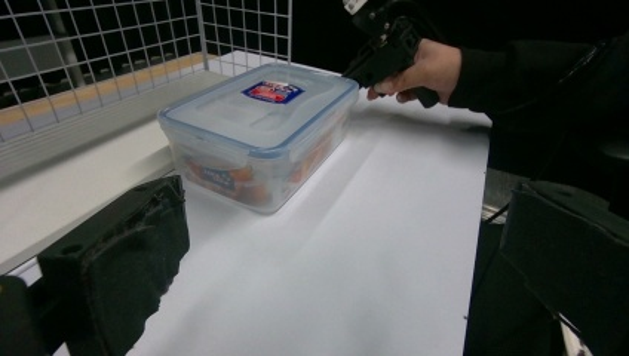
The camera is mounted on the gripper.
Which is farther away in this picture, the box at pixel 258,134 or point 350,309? box at pixel 258,134
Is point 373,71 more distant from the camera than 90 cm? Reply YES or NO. NO
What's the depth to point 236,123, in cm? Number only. 26.9
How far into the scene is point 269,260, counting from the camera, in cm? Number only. 23.8
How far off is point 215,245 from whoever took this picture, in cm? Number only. 24.6
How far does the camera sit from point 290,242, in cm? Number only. 25.4
